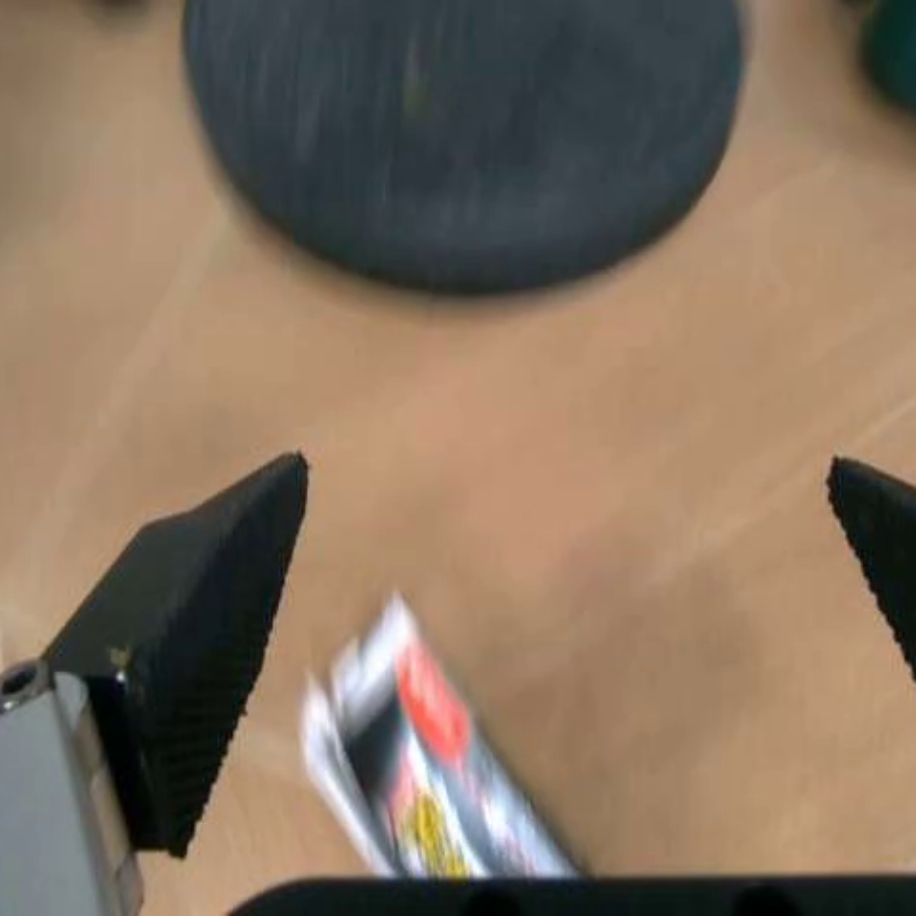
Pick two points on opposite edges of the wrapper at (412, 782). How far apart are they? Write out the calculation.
True size: about 7.5 cm
Endpoints: (344, 827), (483, 738)
Size in the image = sqrt((483 - 344)^2 + (827 - 738)^2) = 165 px
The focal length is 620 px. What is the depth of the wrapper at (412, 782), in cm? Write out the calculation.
Depth = focal length * true size / size in the image = 620 * 7.5 / 165 = 28.2 cm
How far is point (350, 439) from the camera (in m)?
0.37
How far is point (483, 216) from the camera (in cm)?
37.8
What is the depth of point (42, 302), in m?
0.40
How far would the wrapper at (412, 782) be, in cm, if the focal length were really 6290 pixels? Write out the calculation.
Depth = focal length * true size / size in the image = 6290 * 7.5 / 165 = 285.9 cm
